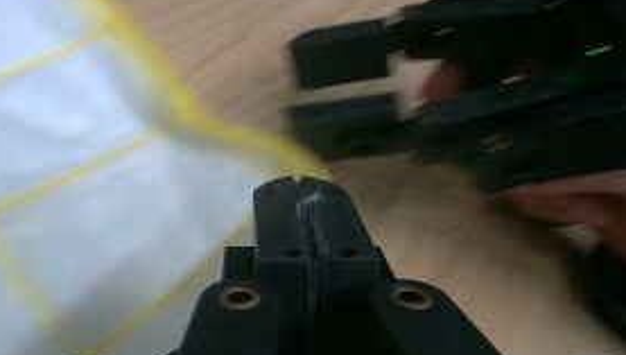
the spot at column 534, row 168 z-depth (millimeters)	159
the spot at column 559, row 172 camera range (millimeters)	163
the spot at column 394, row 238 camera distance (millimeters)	208
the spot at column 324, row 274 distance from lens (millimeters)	79
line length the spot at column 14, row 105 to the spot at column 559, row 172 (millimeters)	172
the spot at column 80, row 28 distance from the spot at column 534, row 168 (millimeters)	170
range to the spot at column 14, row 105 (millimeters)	146
